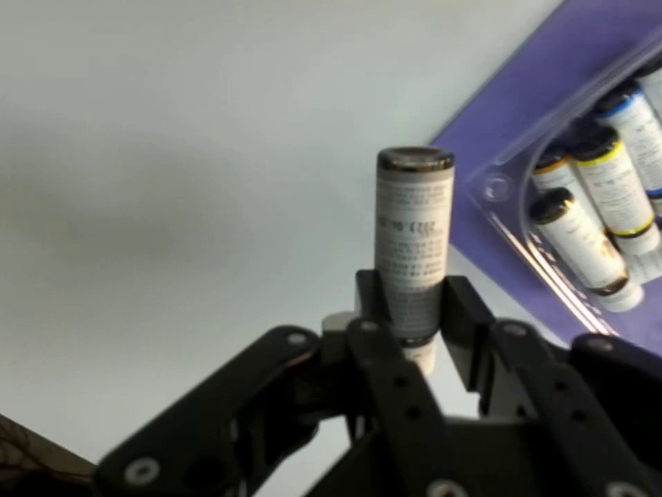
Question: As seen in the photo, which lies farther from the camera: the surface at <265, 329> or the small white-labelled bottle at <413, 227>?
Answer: the surface at <265, 329>

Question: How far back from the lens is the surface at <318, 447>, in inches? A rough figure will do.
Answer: 17in

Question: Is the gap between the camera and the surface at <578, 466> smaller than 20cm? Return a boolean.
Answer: true

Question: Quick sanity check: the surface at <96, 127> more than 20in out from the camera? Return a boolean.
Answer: false

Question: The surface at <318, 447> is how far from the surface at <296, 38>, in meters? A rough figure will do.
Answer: 0.32m

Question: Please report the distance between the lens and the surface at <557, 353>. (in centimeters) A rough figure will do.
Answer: 13cm

